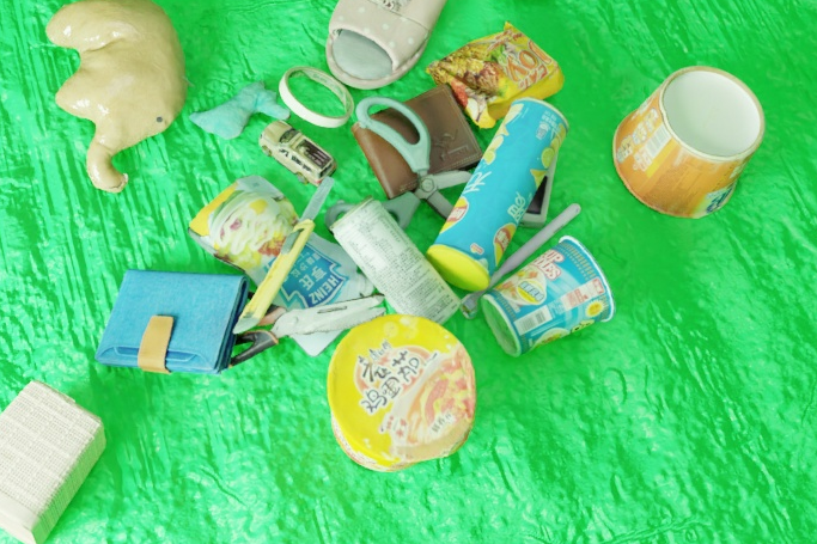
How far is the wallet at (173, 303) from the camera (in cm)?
105.1
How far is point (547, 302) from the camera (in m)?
1.065
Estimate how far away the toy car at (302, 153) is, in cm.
118.3
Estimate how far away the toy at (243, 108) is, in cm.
119.2
